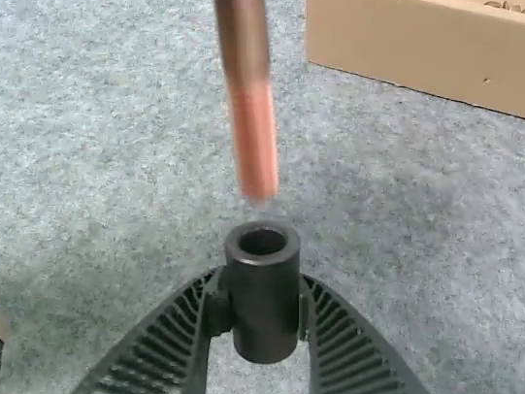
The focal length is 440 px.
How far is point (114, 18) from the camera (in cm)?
33.1
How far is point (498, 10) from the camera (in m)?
0.234
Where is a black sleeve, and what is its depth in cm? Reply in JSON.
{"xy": [261, 290], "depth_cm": 11.5}
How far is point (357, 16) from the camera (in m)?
0.258
